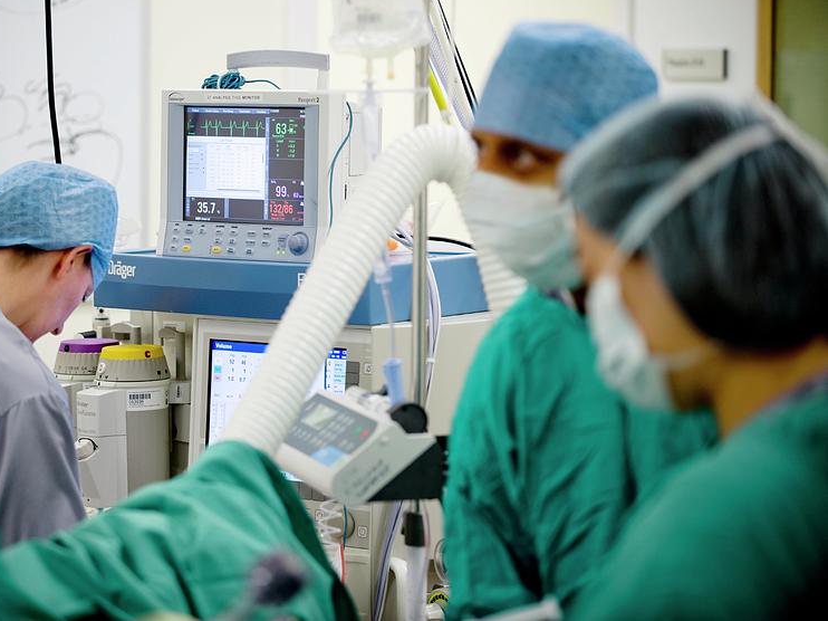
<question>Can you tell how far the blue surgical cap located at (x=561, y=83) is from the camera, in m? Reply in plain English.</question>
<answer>The range from the camera to the blue surgical cap located at (x=561, y=83) is 2.22 meters.</answer>
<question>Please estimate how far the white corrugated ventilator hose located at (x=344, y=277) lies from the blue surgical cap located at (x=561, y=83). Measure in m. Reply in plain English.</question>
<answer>The 3D distance between the white corrugated ventilator hose located at (x=344, y=277) and the blue surgical cap located at (x=561, y=83) comes to 0.43 meters.</answer>
